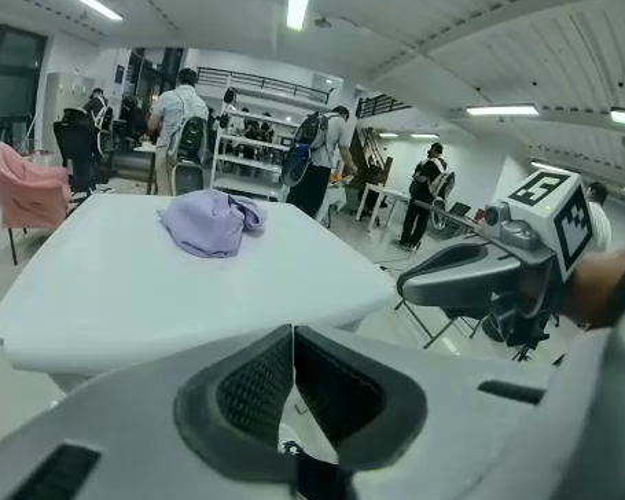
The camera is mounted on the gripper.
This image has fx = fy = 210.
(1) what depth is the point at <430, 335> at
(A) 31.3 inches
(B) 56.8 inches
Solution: B
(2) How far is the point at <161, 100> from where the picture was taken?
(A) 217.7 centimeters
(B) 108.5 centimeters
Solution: B
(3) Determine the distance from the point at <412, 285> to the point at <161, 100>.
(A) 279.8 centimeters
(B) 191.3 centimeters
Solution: B
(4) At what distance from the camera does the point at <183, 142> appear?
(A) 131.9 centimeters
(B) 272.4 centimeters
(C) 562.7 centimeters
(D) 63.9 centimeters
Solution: A
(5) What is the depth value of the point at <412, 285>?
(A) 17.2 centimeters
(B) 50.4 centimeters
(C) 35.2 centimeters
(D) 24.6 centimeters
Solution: A
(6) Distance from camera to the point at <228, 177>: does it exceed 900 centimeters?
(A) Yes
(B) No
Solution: B
